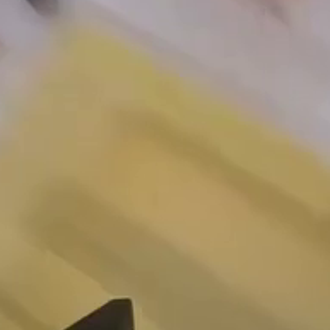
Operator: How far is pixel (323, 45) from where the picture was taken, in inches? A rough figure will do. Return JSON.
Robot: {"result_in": 12}
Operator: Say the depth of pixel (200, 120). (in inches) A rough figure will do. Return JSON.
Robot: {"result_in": 12}
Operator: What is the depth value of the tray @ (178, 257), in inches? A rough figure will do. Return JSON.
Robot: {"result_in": 11}
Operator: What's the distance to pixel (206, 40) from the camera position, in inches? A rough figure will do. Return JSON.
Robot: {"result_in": 13}
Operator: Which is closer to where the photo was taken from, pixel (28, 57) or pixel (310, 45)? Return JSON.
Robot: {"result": "pixel (310, 45)"}
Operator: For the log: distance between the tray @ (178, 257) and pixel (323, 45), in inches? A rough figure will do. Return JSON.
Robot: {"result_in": 5}
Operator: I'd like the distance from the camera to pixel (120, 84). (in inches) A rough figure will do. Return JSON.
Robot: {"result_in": 13}
